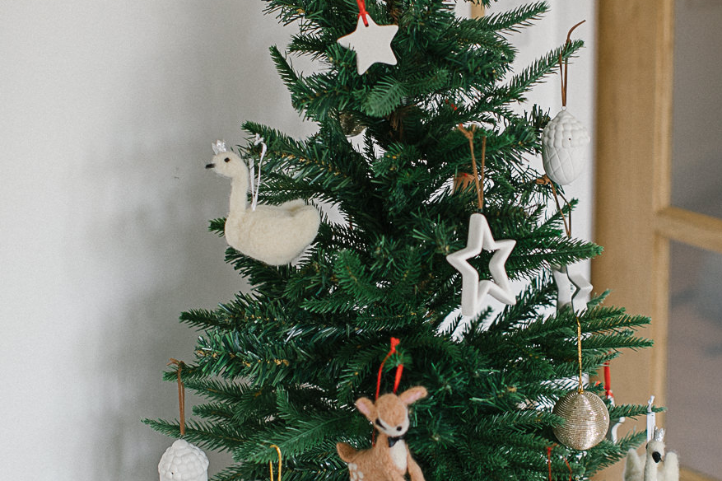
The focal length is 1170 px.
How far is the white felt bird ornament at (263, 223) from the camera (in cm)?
93.5
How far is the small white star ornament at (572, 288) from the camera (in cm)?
102.4
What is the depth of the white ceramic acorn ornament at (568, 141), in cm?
98.1
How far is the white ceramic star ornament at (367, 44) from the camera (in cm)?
89.0
